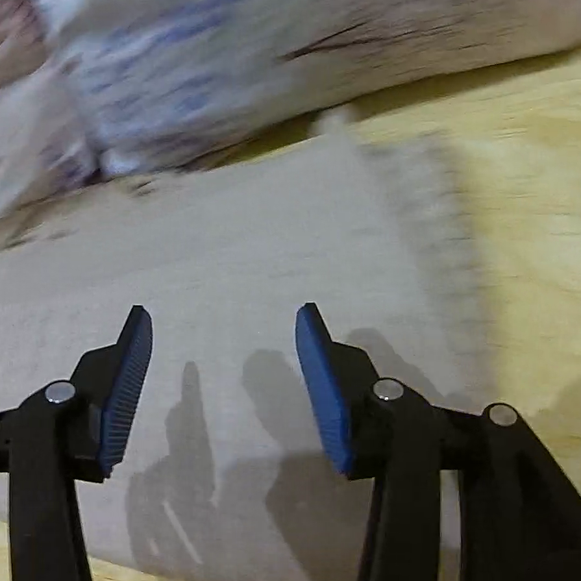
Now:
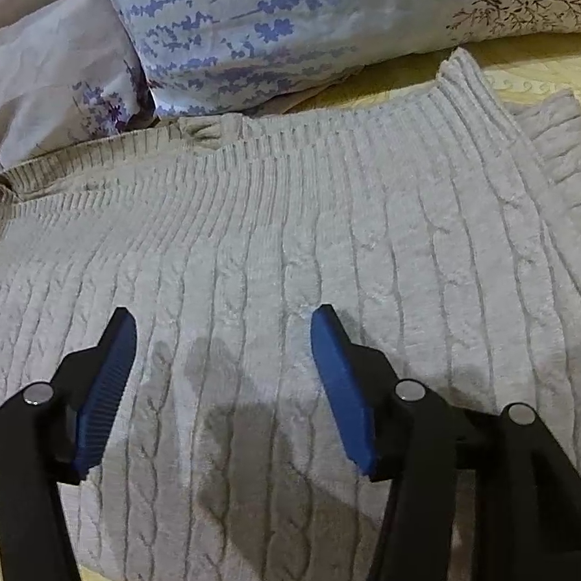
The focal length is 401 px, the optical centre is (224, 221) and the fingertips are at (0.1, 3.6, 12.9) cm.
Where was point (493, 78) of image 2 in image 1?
[378, 125]
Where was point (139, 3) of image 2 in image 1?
[89, 84]
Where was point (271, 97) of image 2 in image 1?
[197, 156]
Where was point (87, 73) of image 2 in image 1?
[52, 139]
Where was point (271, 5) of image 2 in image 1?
[191, 83]
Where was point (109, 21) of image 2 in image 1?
[66, 97]
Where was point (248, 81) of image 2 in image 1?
[177, 144]
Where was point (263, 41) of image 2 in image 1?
[187, 112]
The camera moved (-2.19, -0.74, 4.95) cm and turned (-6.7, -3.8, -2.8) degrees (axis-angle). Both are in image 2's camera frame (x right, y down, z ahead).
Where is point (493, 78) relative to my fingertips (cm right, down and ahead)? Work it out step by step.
Same point in image 1: (378, 125)
Lens distortion: too large to triangulate
Estimated depth: about 15.9 cm
Right of the camera: about 13.6 cm
Down from the camera: about -7.2 cm
Offset = (right, down, depth) - fingertips = (13.6, -7.2, 15.9) - (0.1, 3.6, 12.9) = (13.5, -10.8, 3.0) cm
Would the fingertips close on that exact spot? no
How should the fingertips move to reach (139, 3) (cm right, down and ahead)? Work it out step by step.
Same point in image 1: (89, 84)
Lens distortion: too large to triangulate
Estimated depth: about 18.0 cm
Right of the camera: about -4.4 cm
Down from the camera: about -11.1 cm
Offset = (right, down, depth) - fingertips = (-4.4, -11.1, 18.0) - (0.1, 3.6, 12.9) = (-4.5, -14.7, 5.1) cm
Would the fingertips close on that exact spot? no
